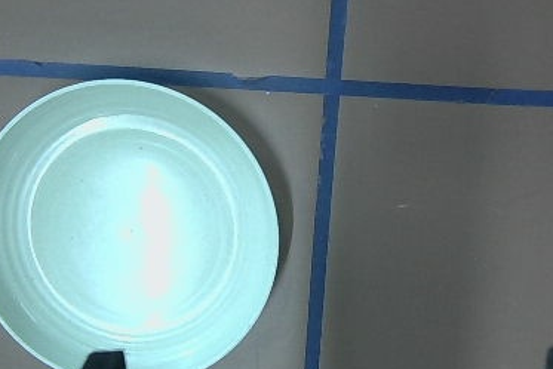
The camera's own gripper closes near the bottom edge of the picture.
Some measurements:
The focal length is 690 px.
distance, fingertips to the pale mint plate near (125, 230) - 12.4 in
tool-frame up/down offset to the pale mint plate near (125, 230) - down 1.7 in
